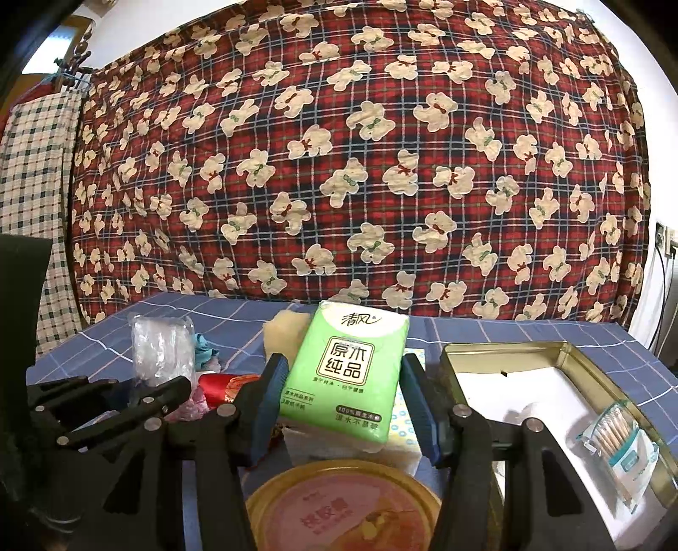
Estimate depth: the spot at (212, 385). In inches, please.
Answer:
7.1
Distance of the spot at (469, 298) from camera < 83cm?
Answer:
Yes.
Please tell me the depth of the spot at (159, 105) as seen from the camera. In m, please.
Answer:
0.374
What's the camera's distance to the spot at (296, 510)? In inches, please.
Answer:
3.6
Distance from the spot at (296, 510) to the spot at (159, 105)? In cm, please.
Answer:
73.3
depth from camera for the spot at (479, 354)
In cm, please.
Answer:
25.8
